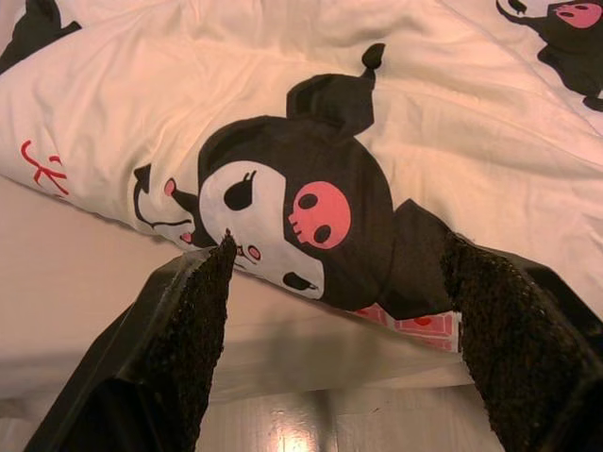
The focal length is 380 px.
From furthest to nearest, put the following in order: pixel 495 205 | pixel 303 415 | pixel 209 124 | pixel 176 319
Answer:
pixel 303 415
pixel 209 124
pixel 495 205
pixel 176 319

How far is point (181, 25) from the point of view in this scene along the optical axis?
305 mm

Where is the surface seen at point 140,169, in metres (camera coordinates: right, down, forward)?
(-0.111, -0.039, 0.262)

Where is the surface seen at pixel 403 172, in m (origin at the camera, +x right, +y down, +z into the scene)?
(0.059, -0.031, 0.222)

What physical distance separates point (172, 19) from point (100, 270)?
8.48 inches

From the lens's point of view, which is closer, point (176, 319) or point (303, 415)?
point (176, 319)

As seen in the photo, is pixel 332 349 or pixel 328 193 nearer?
pixel 328 193

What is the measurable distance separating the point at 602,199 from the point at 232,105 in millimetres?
224

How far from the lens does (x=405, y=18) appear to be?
25.4 cm

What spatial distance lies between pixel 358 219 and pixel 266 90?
0.118m

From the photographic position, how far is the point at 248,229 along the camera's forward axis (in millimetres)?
239

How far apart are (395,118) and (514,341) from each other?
0.598 feet

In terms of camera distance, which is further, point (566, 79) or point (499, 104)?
point (566, 79)

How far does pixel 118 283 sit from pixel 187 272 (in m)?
0.270

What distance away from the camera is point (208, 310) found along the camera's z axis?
0.087 meters

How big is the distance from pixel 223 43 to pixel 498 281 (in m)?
0.280

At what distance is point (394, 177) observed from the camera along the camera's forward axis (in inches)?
8.75

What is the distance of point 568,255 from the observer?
0.192m

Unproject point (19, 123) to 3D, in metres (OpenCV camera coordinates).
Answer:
(-0.218, -0.080, 0.294)

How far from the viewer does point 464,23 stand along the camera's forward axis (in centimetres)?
24.4

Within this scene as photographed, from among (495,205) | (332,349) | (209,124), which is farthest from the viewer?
(332,349)

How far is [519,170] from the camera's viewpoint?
0.680 ft

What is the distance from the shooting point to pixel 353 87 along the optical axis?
0.249 m
